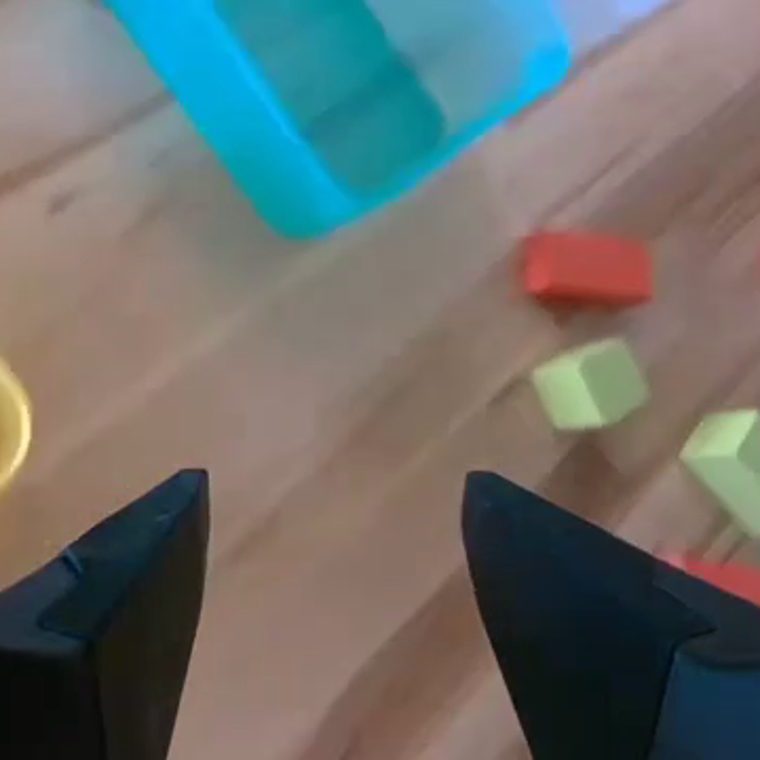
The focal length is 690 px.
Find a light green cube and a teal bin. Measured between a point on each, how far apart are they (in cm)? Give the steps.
Light green cube: at (587, 381), depth ≈ 28.8 cm
Teal bin: at (338, 93), depth ≈ 29.9 cm
Offset across the image ≈ 16.4 cm
Depth offset = 29.9 - 28.8 = 1.1 cm
Distance = √(offset across the image² + depth offset²) = √(16.4² + 1.1²) = 16.4 cm
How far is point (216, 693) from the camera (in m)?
0.25
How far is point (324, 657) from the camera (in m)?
0.26
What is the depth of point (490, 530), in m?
0.10
